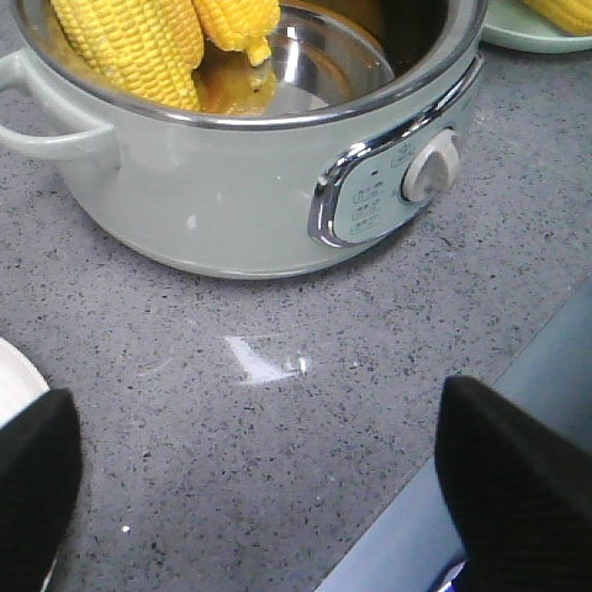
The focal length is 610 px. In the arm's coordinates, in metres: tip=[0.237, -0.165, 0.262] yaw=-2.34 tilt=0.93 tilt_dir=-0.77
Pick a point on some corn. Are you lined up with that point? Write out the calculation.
Corn: at (237, 25)
Spot straight below the gripper: (243, 554)
Gap right in the picture ≈ -0.008 m
Gap up in the picture ≈ 0.265 m
Picture right, in the arm's axes = (cos(yaw), sin(yaw)) = (cos(-2.34), sin(-2.34)) = (-0.696, -0.718)
Picture up, in the arm's axes = (-sin(yaw), cos(yaw)) = (0.718, -0.696)
Move = gap right × picture right + gap up × picture up = -0.008 × (-0.696, -0.718) + 0.265 × (0.718, -0.696) = (0.196, -0.179) m
New position = tip + move = (0.237, -0.165) + (0.196, -0.179) = (0.433, -0.344) m
Length of the move = √(0.196² + (-0.179)²) = 0.265 m
Lined up (within 0.02 m)? 0.265 ≥ 0.02, so no
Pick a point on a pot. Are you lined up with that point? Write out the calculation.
Pot: at (280, 191)
Spot straight below the gripper: (243, 554)
Gap right in the picture ≈ 0.014 m
Gap up in the picture ≈ 0.138 m
Picture right, in the arm's axes = (cos(yaw), sin(yaw)) = (cos(-2.34), sin(-2.34)) = (-0.696, -0.718)
Picture up, in the arm's axes = (-sin(yaw), cos(yaw)) = (0.718, -0.696)
Move = gap right × picture right + gap up × picture up = 0.014 × (-0.696, -0.718) + 0.138 × (0.718, -0.696) = (0.089, -0.106) m
New position = tip + move = (0.237, -0.165) + (0.089, -0.106) = (0.326, -0.271) m
Length of the move = √(0.089² + (-0.106)²) = 0.138 m
Lined up (within 0.02 m)? 0.138 ≥ 0.02, so no
